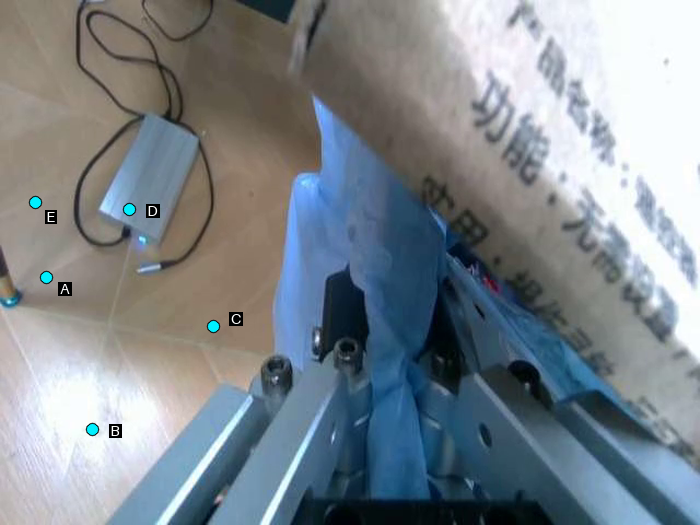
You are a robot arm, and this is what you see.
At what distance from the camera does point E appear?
Roughly 797 millimetres.
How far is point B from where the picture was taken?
Roughly 720 millimetres.
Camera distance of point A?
Roughly 766 millimetres.
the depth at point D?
Roughly 834 millimetres.
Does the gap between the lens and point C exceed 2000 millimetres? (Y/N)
N.
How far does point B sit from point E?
Roughly 410 millimetres.
